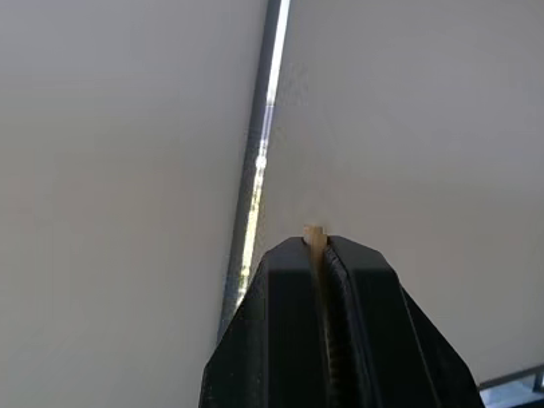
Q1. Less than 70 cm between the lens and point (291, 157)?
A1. No

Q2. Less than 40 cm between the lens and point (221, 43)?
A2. No

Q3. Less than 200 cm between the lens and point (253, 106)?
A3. Yes

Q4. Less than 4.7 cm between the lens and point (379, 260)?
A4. No

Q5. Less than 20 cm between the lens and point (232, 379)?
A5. Yes

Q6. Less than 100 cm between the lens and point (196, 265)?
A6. Yes

